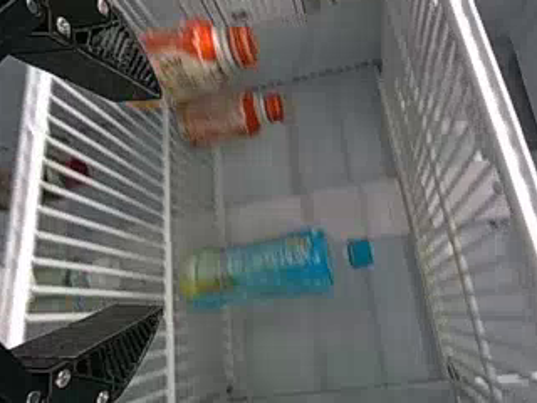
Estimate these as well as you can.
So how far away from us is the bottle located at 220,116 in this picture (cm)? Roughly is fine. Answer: About 44 centimeters.
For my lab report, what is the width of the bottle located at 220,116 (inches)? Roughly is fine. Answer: Probably around 2 inches.
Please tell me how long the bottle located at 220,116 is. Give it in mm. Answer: 128 millimeters, roughly.
